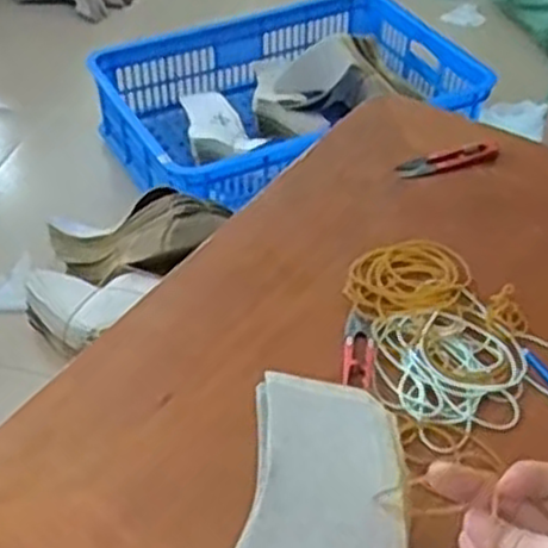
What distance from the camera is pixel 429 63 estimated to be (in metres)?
1.606

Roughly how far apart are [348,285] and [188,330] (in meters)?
0.132

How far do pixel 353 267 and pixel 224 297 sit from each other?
0.354ft

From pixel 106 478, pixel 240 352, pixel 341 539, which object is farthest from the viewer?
pixel 240 352

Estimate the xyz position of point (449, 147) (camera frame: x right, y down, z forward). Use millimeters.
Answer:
(164, -118, 835)

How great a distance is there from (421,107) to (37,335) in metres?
0.631

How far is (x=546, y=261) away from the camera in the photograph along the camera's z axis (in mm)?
735

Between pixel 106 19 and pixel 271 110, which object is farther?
pixel 106 19

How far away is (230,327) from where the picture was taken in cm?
66.3

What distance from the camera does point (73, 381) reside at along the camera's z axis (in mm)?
621

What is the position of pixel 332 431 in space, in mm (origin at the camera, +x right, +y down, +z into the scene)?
(31, 84, 474)

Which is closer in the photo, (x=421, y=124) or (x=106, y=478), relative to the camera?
(x=106, y=478)

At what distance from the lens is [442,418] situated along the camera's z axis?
0.611 metres

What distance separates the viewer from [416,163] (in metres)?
0.815

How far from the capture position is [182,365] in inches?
25.02

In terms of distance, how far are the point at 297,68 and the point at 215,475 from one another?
3.623 feet

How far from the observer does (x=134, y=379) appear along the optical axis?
24.56 inches

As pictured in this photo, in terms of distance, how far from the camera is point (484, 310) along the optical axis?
0.688m

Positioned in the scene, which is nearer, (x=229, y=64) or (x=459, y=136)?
(x=459, y=136)

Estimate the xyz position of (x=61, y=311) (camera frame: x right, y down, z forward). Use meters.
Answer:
(-0.293, 0.052, 1.223)

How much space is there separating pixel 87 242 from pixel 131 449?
2.380ft

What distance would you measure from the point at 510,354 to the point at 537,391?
0.118ft

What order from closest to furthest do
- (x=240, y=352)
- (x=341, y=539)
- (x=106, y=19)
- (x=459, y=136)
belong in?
(x=341, y=539) < (x=240, y=352) < (x=459, y=136) < (x=106, y=19)
